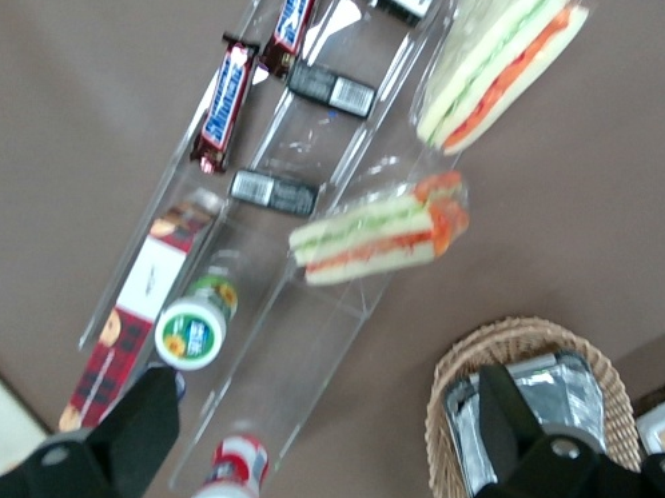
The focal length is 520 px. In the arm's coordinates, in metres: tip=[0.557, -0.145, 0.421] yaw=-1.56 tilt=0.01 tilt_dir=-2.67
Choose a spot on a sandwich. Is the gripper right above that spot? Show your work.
Sandwich: at (514, 24)
Spot straight below the gripper: (351, 222)
Offset right in the image: about 0.108 m
Offset up in the image: about 0.133 m
Image right, in the arm's axes = (cos(yaw), sin(yaw)) = (cos(-1.56), sin(-1.56)) = (0.011, -1.000)
Image up, in the arm's axes = (-sin(yaw), cos(yaw)) = (1.000, 0.011)
Move = offset right * image right + offset up * image up = 0.108 * (0.011, -1.000) + 0.133 * (1.000, 0.011) = (0.134, -0.107) m
New position = tip + move = (0.557, -0.145) + (0.134, -0.107) = (0.691, -0.252) m
Length of the move = sqrt(0.134^2 + (-0.107)^2) = 0.171 m
Lined up (within 0.02 m)? 0.171 >= 0.02, so no
